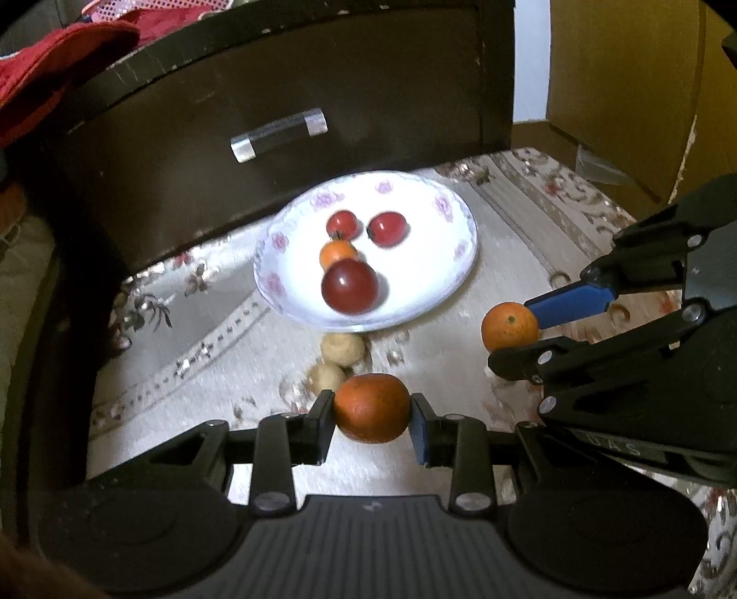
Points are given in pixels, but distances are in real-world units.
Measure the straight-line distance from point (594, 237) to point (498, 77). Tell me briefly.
The straight-line distance between point (594, 237) and point (498, 77) is 8.1 inches.
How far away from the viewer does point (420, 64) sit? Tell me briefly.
The distance from the camera to point (420, 64) is 10.5 inches.
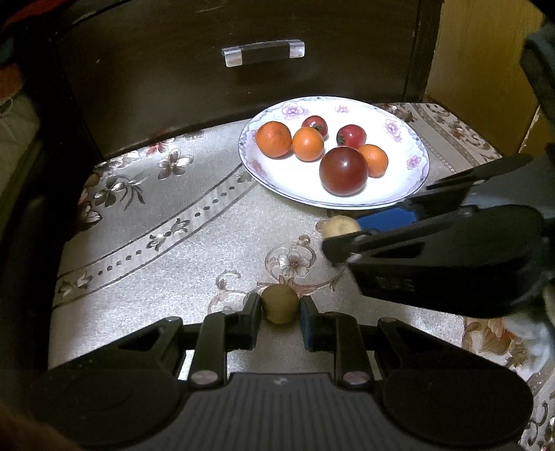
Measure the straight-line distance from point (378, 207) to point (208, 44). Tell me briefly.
The straight-line distance between point (378, 207) and point (208, 44) is 9.4 inches.
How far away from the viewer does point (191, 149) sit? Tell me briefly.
The distance from the camera to point (191, 149) is 10.6 inches.
